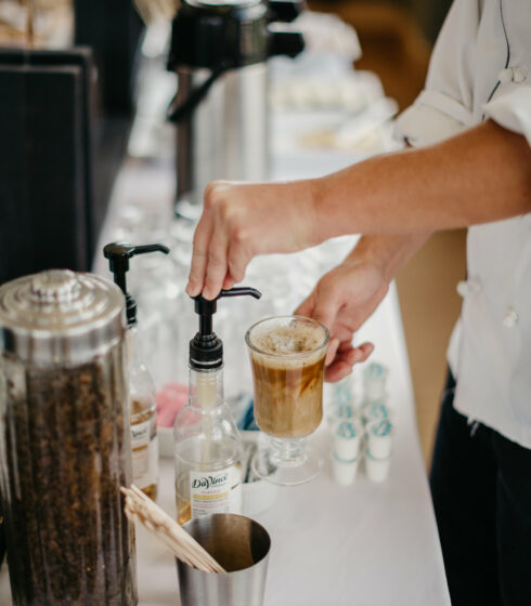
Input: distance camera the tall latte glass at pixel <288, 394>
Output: 1.084 m
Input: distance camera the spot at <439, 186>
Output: 0.974 m
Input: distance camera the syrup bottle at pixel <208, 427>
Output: 1.101 m
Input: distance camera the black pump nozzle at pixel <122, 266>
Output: 1.071 m
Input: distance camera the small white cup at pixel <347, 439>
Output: 1.200 m
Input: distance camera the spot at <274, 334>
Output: 1.120 m
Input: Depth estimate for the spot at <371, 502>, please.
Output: 1.199 m
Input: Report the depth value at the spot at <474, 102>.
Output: 1.222 m
